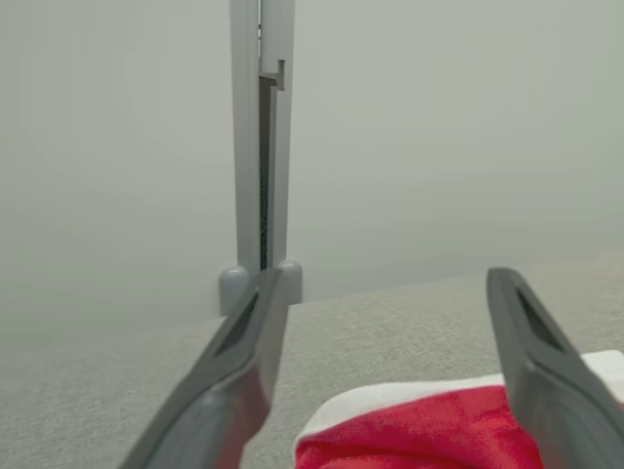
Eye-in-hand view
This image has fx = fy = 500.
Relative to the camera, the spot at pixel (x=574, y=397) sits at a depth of 6.9 centimeters.
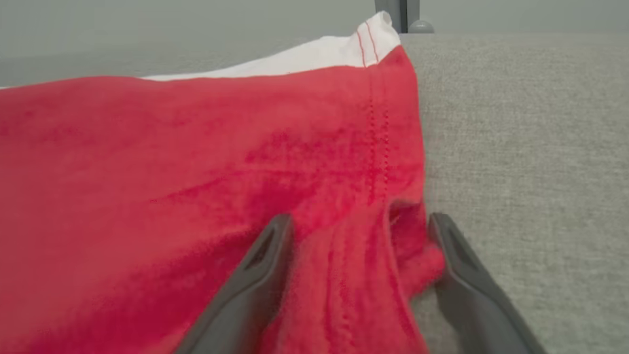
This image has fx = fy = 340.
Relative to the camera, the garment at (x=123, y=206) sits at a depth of 11.5 centimeters.
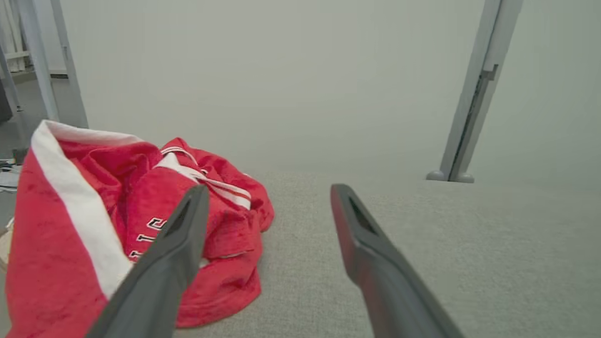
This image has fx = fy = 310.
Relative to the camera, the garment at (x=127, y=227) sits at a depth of 21.9 centimeters.
